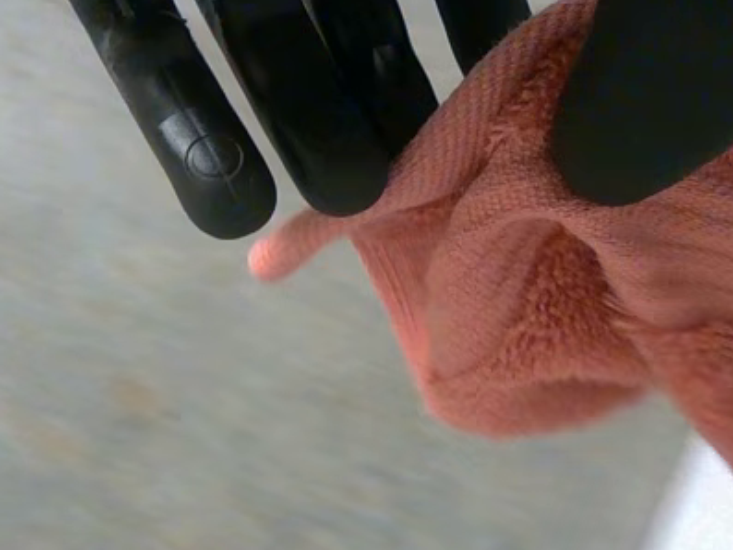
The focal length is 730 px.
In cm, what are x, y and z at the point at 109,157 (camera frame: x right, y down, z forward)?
(-20.9, -9.7, 60.2)

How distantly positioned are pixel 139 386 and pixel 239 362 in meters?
0.076

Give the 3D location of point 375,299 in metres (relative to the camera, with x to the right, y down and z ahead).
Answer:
(0.008, 0.019, 0.589)

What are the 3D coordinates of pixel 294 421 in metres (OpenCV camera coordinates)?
(-0.054, 0.112, 0.573)

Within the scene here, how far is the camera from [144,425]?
56.8 cm

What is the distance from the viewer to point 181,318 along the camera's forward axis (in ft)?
1.911

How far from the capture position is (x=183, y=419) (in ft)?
1.870

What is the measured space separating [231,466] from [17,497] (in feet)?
0.502

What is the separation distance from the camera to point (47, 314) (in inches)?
22.77

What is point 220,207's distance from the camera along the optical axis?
127 millimetres

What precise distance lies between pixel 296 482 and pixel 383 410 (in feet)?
0.275

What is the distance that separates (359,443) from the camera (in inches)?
22.54

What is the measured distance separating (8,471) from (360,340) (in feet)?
0.897

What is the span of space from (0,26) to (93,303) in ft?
0.832

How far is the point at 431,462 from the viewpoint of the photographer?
1.879 feet

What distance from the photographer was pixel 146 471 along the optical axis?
0.562 metres

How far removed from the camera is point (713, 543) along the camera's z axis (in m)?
0.489

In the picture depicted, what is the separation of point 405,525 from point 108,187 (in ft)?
1.164
